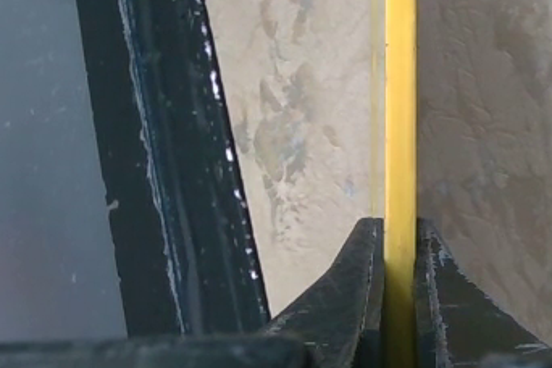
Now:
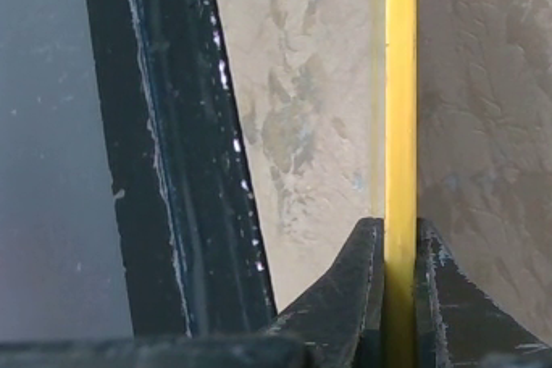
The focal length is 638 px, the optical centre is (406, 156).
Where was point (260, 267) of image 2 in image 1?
[254, 275]
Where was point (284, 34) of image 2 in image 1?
[275, 43]
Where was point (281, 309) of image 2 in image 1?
[278, 311]
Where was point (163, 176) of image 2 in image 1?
[157, 186]
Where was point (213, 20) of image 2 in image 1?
[204, 30]
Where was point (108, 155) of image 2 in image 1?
[102, 166]
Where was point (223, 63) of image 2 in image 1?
[215, 73]
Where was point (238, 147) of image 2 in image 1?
[230, 156]
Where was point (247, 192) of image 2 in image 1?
[240, 201]
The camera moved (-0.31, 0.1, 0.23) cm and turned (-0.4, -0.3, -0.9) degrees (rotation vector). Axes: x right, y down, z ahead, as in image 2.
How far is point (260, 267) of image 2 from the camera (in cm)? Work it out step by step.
Same point in image 1: (254, 275)
Lens distortion: small
Corrected for the turn = (254, 275) rotated by (0.4, 0.3, 0.9) degrees = (256, 268)
Disparity in x = 256 - 260 = -4 px, too small to triangulate
Depth by eye: about 35.8 cm
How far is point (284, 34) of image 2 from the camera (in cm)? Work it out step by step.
Same point in image 1: (275, 43)
Lens distortion: small
Corrected for the turn = (275, 43) rotated by (0.4, 0.3, 0.9) degrees = (280, 37)
Disparity in x = 280 - 284 = -4 px, too small to triangulate
Depth by eye: about 36.0 cm
